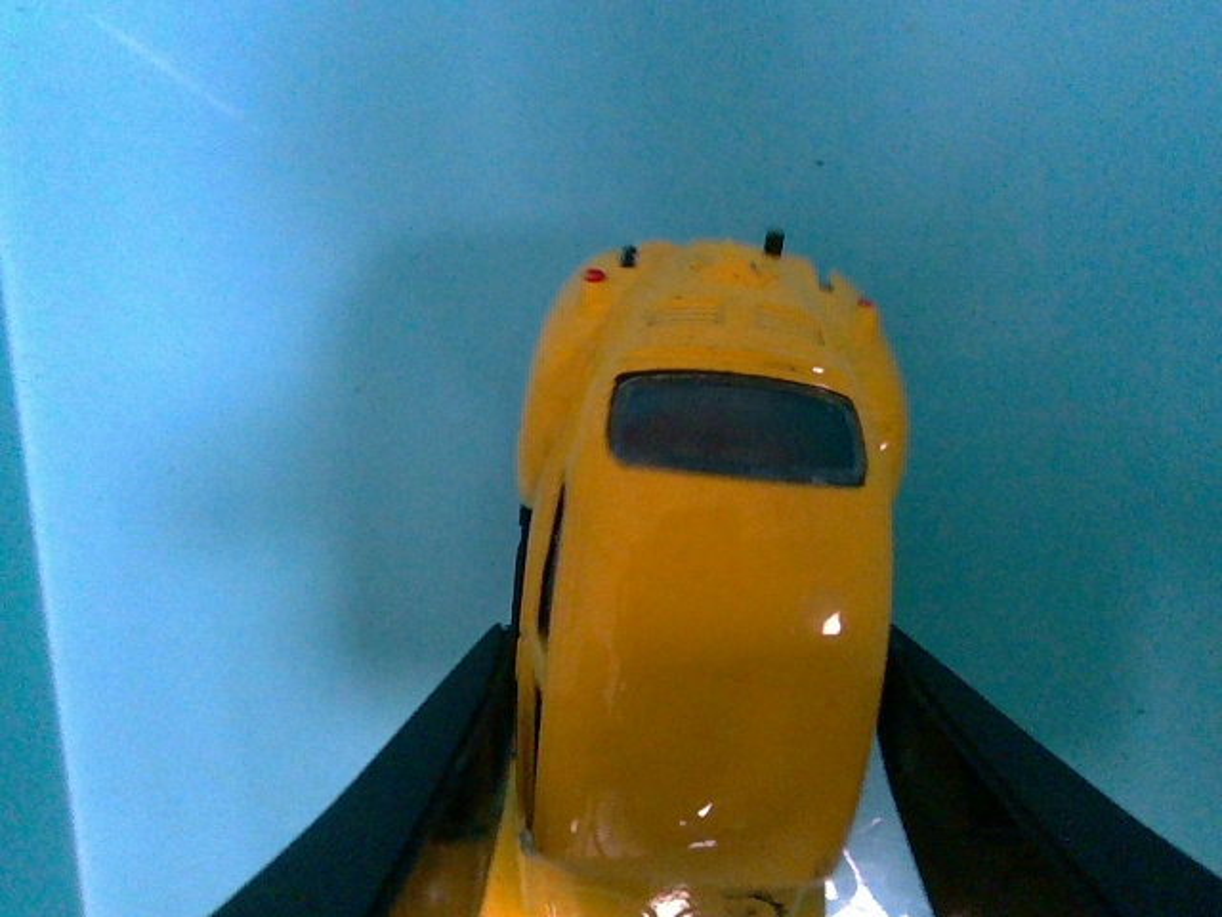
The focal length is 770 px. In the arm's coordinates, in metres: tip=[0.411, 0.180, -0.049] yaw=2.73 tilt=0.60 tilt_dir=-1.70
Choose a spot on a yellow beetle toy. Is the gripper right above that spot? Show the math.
Yellow beetle toy: pixel (711, 612)
Going straight down, the gripper lands at: (677, 629)
Offset right in the picture: about 0.005 m
Offset up in the picture: about 0.006 m
Picture right, in the arm's axes = (cos(yaw), sin(yaw)) = (cos(2.73), sin(2.73)) = (-0.916, 0.400)
Picture up, in the arm's axes = (-sin(yaw), cos(yaw)) = (-0.400, -0.916)
Move = offset right * picture right + offset up * picture up = 0.005 * (-0.916, 0.400) + 0.006 * (-0.400, -0.916) = (-0.007, -0.003) m
Goal = tip + move = (0.411, 0.180) + (-0.007, -0.003) = (0.404, 0.177) m
Distance to move = sqrt((-0.007)^2 + (-0.003)^2) = 0.008 m
Lined up (within 0.02 m)? 0.008 < 0.02, so yes
